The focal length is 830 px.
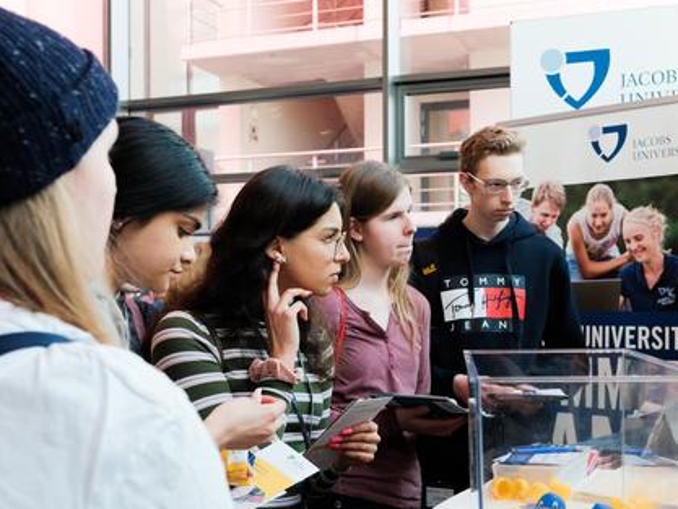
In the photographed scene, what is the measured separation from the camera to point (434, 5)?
4.94m

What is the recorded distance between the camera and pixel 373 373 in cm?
231

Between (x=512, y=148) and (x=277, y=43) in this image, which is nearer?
(x=512, y=148)

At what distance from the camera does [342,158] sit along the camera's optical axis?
17.0 ft

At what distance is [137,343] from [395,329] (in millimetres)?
756

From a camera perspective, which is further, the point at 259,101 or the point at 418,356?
the point at 259,101

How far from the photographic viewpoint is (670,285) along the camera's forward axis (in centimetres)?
305

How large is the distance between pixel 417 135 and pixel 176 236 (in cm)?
335

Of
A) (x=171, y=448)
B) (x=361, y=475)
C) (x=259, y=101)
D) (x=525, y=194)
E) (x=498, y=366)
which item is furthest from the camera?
(x=259, y=101)

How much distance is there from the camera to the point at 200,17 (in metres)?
5.71

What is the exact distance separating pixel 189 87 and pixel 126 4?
2.31 ft

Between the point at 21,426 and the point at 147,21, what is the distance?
544 cm

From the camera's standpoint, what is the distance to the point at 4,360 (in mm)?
644

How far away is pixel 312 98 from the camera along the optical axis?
5.11m

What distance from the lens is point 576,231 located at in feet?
10.9

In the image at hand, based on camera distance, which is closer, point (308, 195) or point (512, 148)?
point (308, 195)

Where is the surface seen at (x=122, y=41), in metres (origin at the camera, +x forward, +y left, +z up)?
(5.62, 1.36, 1.35)

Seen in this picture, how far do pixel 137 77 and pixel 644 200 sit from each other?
3.64m

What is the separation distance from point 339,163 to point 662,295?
8.33 ft

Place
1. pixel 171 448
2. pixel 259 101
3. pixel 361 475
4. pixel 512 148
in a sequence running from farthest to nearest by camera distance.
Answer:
1. pixel 259 101
2. pixel 512 148
3. pixel 361 475
4. pixel 171 448

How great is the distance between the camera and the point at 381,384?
90.8 inches

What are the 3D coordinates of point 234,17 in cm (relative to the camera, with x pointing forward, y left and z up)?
(566, 66, 154)

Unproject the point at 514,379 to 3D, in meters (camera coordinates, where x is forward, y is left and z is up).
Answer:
(1.35, -0.29, -0.21)
